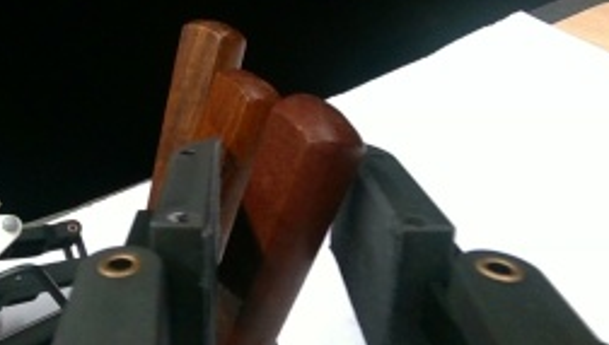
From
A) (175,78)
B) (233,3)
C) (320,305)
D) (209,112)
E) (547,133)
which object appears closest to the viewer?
(209,112)

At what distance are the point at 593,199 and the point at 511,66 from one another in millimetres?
128

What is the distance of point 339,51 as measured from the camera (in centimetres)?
112.0

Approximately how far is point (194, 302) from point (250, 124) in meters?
0.034

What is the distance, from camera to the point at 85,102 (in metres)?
0.964

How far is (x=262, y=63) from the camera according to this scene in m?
1.064

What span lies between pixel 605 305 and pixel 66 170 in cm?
100.2

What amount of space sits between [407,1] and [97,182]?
75.5 cm

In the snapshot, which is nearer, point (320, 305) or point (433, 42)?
point (320, 305)

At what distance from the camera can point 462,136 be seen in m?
0.355

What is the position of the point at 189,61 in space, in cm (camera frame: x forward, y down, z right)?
(12.9, -2.8, -2.9)

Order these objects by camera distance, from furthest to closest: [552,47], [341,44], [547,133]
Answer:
[341,44] → [552,47] → [547,133]

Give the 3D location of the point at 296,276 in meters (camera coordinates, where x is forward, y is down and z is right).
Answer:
(0.087, 0.017, -0.002)

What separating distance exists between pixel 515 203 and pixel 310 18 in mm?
808

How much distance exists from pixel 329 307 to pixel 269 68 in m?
0.850

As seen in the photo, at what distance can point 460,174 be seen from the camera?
1.085 ft

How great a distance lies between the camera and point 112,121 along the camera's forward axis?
1013 mm

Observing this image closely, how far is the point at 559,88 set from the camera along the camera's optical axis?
1.213 ft

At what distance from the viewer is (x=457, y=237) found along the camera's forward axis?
0.983 feet

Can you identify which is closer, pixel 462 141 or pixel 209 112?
pixel 209 112

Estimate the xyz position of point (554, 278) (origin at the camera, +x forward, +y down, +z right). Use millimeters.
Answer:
(274, 50, 118)

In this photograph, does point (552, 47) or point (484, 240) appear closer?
point (484, 240)

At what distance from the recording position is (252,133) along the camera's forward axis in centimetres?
9.3
